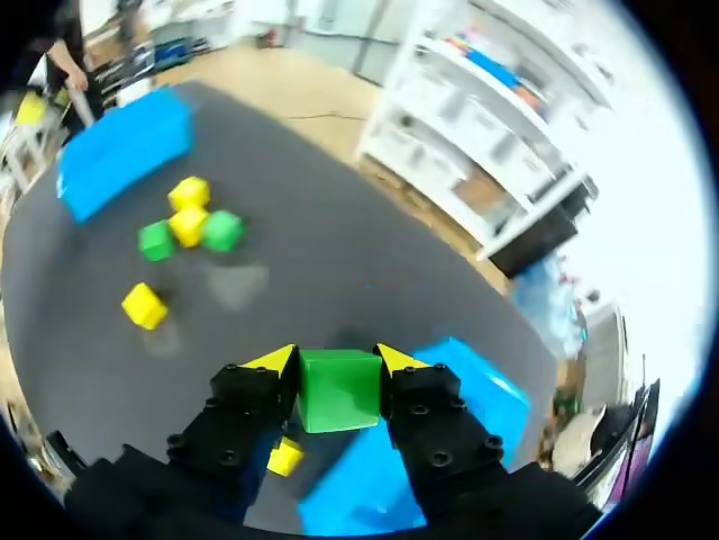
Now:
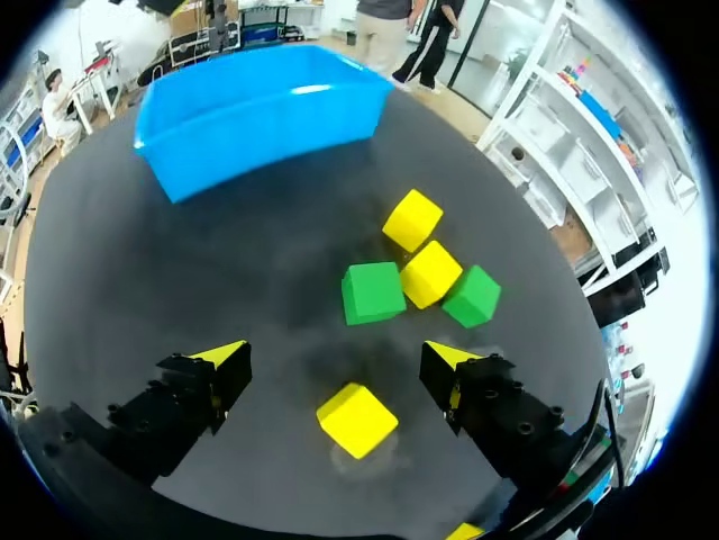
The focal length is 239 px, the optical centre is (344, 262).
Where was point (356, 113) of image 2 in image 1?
[171, 141]
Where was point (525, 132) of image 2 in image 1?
[412, 99]
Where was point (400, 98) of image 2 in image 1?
[226, 110]
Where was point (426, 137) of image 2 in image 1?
[230, 137]
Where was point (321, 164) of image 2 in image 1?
[154, 180]
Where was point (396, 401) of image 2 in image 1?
[174, 299]
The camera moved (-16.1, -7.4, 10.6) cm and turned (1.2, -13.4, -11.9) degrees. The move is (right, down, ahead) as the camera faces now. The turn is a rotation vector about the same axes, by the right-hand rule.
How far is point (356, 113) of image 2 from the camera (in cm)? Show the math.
Match in image 1: (171, 141)
Lens distortion: too large to triangulate
Depth ~ 19.1 cm
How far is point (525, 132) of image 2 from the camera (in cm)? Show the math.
Match in image 1: (412, 99)
Lens distortion: too large to triangulate
Depth ~ 82.4 cm
